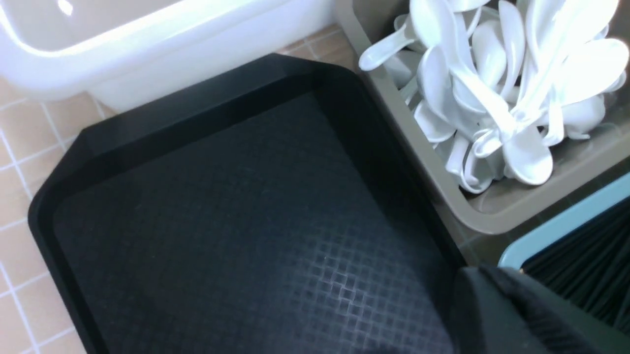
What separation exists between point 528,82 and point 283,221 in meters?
0.24

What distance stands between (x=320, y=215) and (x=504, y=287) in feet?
1.00

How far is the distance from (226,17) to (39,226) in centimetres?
22.7

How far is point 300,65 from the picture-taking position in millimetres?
407

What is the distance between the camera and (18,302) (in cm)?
35.1

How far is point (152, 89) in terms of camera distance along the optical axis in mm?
356

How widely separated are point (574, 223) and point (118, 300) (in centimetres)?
36.2

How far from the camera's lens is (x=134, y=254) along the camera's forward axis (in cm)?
36.9

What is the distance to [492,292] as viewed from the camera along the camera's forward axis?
0.316 feet

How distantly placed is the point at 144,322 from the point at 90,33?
264 millimetres

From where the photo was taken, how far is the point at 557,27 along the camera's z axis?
38.8cm

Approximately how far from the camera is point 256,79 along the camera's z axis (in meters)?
0.39

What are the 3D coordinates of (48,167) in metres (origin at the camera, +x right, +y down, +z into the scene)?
(-0.231, -0.014, 0.377)

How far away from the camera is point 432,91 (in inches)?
14.47

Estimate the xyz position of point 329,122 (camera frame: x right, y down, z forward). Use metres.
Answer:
(0.004, -0.059, 0.420)

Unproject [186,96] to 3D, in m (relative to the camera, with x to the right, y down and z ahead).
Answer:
(-0.117, -0.076, 0.380)

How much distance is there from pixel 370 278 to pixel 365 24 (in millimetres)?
227

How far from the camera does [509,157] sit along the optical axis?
36.1 cm
